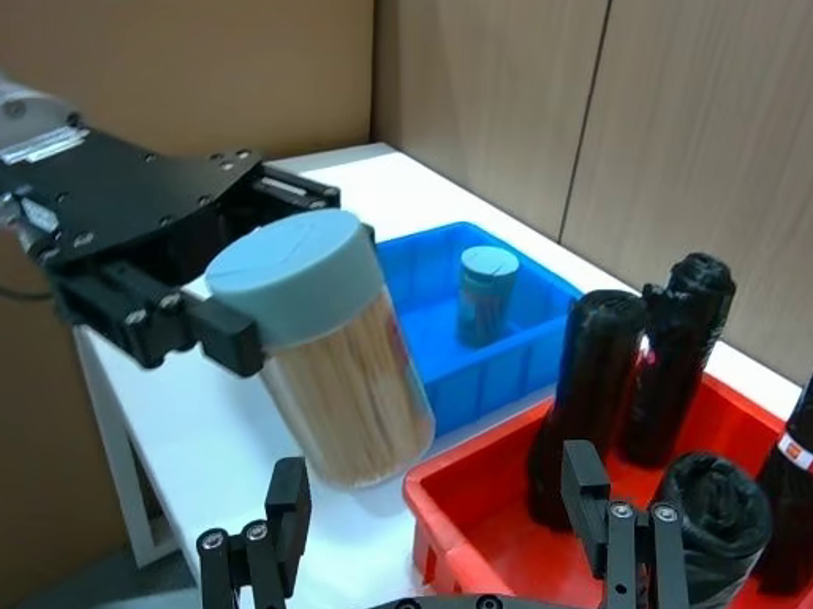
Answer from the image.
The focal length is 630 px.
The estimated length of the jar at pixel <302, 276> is 8.9 cm.
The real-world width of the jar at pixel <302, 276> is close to 4.3 cm.
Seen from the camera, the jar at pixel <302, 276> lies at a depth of 16.5 cm.
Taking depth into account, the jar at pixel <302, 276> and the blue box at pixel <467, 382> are 30.0 cm apart.
